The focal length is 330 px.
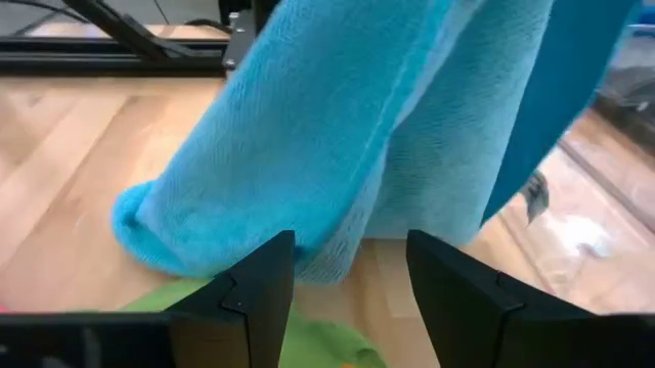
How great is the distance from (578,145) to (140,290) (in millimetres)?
398

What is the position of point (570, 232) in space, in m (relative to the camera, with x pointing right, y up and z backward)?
(0.182, -0.034, -0.243)

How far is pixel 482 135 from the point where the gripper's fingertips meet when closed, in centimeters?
7.2

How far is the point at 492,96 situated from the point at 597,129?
0.323 metres

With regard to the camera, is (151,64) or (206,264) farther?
(151,64)

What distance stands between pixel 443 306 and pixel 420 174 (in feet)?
0.262

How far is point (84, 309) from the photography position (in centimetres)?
18.4

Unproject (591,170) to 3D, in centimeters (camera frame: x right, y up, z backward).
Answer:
(24.2, 1.5, -29.9)

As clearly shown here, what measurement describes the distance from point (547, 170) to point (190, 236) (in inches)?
11.78

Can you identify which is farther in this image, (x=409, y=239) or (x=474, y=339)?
(x=409, y=239)

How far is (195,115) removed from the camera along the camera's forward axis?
1.104 ft

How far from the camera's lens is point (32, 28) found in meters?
0.455

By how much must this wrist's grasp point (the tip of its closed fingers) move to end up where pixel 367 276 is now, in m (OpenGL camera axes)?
(0.016, -0.038, -0.100)

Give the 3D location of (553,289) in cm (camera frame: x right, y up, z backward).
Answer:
(14.4, -6.5, -20.7)

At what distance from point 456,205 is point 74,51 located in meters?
0.479

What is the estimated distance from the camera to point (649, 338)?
0.036 m

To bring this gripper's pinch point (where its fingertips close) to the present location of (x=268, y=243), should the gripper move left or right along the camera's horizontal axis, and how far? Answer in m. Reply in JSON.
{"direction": "left", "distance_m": 0.026}

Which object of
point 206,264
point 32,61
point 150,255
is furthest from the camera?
point 32,61

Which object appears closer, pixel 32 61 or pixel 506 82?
pixel 506 82

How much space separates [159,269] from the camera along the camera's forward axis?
199 millimetres

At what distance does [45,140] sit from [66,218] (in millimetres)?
114

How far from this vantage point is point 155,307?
175mm

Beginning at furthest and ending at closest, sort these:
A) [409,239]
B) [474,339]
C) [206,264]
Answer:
[206,264], [409,239], [474,339]

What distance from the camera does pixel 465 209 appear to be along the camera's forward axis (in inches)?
6.40

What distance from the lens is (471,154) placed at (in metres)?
0.142

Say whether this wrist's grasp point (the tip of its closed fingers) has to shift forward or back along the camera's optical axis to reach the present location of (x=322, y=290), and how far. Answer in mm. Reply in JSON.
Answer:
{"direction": "forward", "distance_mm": 91}

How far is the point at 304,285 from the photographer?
0.202 meters
